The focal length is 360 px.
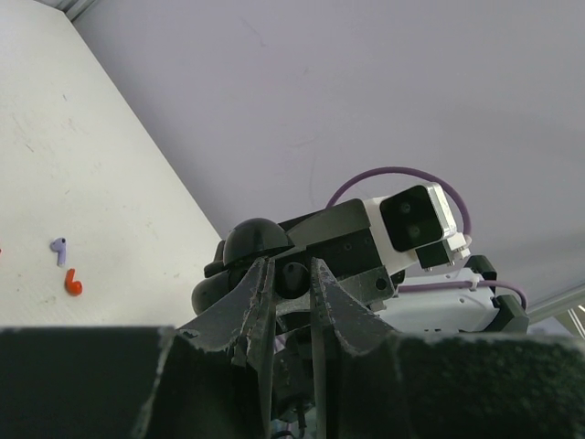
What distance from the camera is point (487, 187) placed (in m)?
0.699

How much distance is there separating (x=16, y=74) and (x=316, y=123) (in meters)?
0.484

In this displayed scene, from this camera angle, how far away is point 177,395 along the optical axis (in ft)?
0.138

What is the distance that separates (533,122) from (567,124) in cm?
5.8

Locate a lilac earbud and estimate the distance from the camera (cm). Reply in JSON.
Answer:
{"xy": [58, 249], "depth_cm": 40.7}

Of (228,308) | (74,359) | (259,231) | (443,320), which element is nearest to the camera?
(74,359)

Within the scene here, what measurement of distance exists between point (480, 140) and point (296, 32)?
0.404 metres

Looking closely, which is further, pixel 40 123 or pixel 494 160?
pixel 494 160

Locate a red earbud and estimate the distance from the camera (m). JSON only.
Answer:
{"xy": [72, 284], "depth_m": 0.396}

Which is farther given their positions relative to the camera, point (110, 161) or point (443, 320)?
point (110, 161)

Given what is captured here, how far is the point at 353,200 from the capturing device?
24.1cm

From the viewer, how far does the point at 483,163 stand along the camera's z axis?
0.687m

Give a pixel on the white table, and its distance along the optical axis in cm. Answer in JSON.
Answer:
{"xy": [81, 165], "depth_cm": 51.3}

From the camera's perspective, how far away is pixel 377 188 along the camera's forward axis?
72.6 cm

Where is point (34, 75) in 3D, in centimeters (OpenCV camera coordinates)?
(-38.3, -21.8, 52.4)

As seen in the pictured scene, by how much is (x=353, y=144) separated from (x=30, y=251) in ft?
1.818

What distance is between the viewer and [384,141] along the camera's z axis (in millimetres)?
703

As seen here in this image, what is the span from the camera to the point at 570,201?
2.241 ft

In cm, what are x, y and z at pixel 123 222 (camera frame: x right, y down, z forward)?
(-25.0, -0.1, 52.8)

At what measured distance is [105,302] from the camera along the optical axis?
0.428 metres
